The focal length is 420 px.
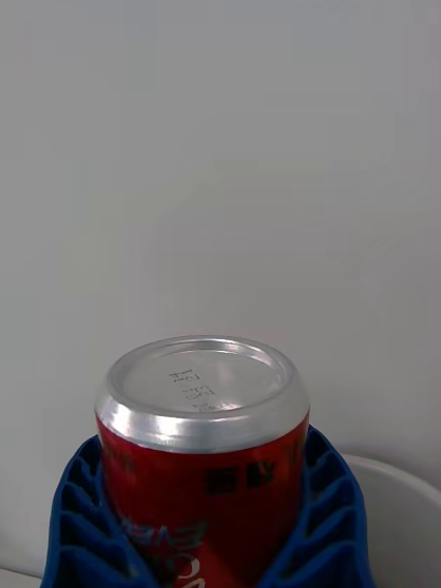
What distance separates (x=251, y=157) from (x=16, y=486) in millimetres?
430

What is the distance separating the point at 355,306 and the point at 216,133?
0.117 metres

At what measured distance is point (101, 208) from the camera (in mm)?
252

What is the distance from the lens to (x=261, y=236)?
22.8 centimetres

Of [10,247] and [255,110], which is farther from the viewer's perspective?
[10,247]

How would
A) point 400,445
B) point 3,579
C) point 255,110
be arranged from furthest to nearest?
point 3,579 > point 400,445 > point 255,110

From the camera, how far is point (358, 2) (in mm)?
170

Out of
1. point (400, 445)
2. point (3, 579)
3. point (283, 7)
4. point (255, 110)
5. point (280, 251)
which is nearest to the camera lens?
point (283, 7)

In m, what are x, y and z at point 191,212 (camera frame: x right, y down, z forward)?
(-0.017, -0.046, 0.235)

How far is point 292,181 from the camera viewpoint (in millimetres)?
210

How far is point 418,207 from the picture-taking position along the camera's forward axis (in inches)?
7.69

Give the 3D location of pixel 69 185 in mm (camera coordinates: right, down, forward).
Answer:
(-94, -67, 252)

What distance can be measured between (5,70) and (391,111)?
208mm

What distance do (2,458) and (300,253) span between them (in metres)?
0.388

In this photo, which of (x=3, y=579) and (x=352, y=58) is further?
(x=3, y=579)

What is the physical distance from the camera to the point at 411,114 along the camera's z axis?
181mm

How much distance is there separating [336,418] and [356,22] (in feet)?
0.700

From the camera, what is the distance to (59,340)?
314mm

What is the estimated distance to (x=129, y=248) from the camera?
25.9 cm

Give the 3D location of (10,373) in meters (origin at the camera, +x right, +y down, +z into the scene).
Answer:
(-0.182, 0.069, 0.350)

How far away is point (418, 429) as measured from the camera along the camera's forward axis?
24.8 centimetres

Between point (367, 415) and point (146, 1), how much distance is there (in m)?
0.255

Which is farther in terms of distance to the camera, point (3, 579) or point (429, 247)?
point (3, 579)
